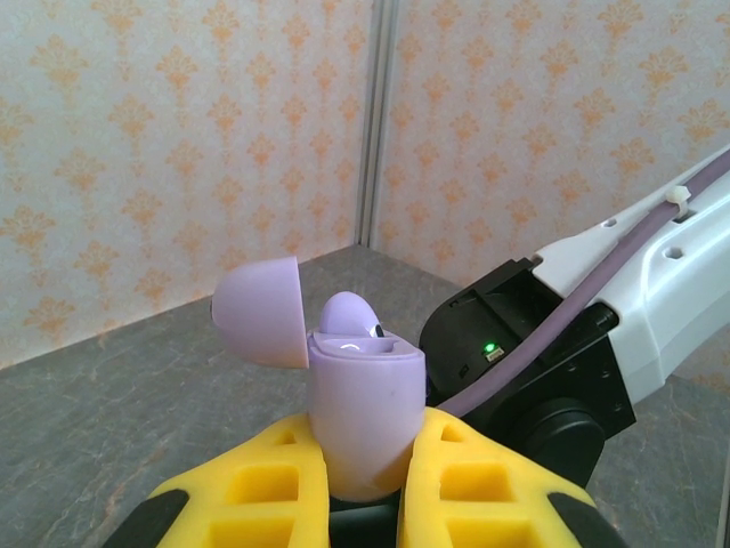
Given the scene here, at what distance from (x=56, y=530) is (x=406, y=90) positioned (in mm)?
840

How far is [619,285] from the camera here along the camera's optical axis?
172mm

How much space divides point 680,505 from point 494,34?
0.704m

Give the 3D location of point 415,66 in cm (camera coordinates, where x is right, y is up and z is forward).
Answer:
(10.7, 39.6, 85.0)

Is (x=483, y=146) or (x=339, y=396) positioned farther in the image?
(x=483, y=146)

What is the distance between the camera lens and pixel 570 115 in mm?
701

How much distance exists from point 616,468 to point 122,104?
73.7cm

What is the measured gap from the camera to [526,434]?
162 millimetres

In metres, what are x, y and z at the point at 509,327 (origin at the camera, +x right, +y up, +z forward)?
(0.062, -0.021, 0.185)

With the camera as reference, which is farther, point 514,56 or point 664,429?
point 514,56

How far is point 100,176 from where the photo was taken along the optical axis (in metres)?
0.586

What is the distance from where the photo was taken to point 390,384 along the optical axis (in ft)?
0.237

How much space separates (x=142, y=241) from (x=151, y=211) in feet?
0.151

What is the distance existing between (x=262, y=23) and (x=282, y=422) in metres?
0.746

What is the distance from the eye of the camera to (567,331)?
0.556ft

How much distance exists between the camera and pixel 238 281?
79 mm

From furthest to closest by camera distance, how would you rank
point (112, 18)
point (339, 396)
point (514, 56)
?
point (514, 56) > point (112, 18) > point (339, 396)

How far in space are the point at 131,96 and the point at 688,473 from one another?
2.642ft

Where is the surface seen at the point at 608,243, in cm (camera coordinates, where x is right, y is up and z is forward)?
(10.7, 1.3, 19.1)

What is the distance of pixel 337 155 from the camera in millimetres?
908

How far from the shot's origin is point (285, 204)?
2.784ft

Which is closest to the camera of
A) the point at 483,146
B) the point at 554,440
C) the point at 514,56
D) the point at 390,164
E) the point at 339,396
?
the point at 339,396

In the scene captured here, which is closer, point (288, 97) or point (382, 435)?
point (382, 435)
